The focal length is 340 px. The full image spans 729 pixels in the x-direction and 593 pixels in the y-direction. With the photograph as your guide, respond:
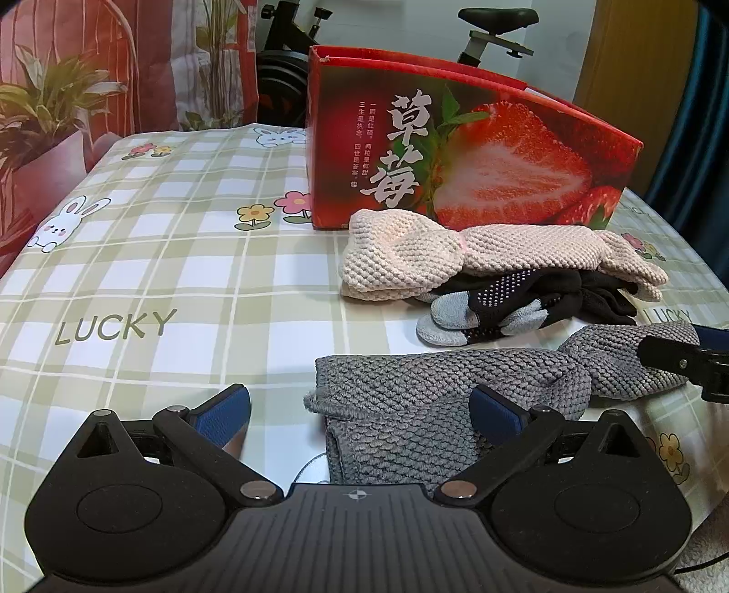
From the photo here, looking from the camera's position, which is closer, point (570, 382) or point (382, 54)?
point (570, 382)

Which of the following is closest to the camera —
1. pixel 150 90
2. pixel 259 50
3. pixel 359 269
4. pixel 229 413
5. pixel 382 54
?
pixel 229 413

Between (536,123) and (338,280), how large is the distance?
0.188 m

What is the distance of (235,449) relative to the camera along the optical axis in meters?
0.135

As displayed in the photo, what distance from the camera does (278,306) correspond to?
197mm

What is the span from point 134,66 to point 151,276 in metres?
0.471

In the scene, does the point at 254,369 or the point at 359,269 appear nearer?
the point at 254,369

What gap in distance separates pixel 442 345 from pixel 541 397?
6.4cm

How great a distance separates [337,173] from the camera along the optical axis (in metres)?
0.220

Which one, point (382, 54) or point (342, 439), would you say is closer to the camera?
point (342, 439)

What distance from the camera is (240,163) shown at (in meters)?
0.333

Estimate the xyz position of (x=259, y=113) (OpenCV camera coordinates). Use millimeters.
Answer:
(-323, -639, 959)

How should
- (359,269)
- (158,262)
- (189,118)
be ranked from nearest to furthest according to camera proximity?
(359,269), (158,262), (189,118)

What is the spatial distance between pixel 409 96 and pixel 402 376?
0.169 meters

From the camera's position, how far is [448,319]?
187mm

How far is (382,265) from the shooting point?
0.187m

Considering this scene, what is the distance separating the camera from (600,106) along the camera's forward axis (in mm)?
544

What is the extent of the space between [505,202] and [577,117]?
10.0cm

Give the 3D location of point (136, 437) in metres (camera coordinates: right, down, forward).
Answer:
(-0.065, 0.038, 0.079)

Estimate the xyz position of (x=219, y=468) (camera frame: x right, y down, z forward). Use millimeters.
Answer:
(-31, 36, 65)

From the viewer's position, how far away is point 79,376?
5.63 inches

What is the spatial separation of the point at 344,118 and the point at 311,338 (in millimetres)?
137

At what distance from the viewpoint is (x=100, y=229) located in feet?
0.770
